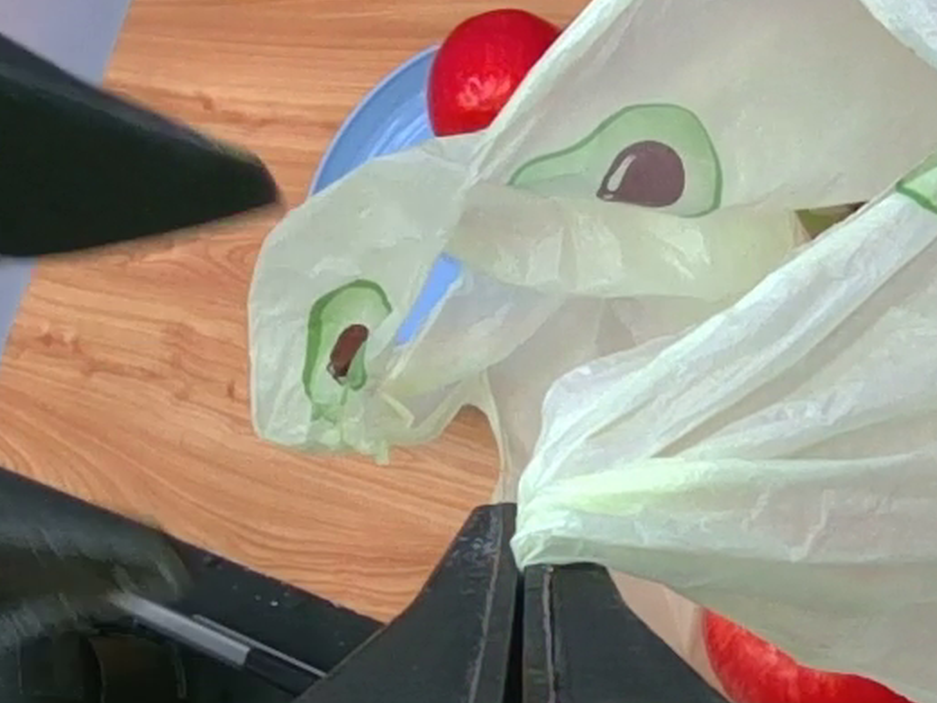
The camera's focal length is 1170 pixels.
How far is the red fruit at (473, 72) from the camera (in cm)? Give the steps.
Real span ≈ 6.6 cm
Endpoints: (432, 126), (522, 11)
Span in the image = sqrt((522 - 432)^2 + (126 - 11)^2) = 146 px
Distance = focal length * real span / span in the image = 1170 * 6.6 / 146 = 52.9 cm
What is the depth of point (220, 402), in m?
0.66
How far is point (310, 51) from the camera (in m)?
0.69
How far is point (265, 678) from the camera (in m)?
0.59
